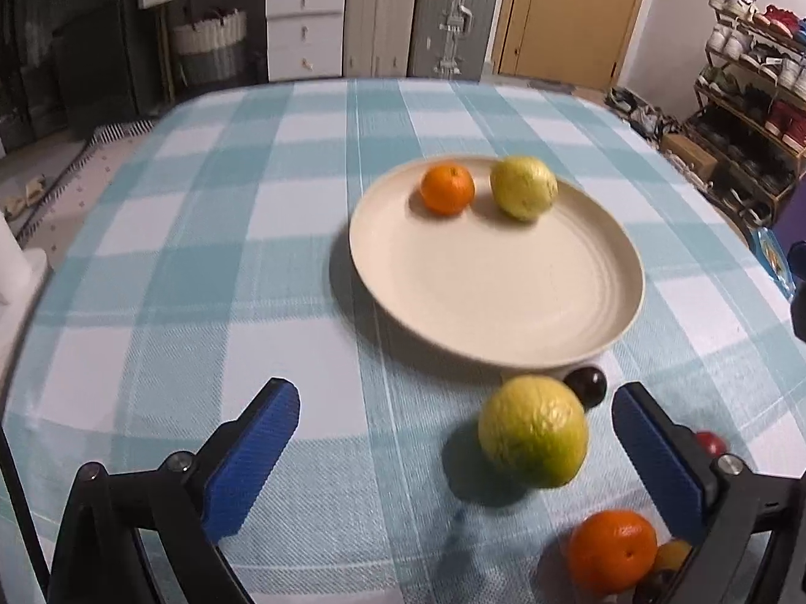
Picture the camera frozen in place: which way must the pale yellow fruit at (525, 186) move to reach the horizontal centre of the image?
left
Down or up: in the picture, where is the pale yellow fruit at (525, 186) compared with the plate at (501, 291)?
up
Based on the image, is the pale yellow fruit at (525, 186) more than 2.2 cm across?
Yes
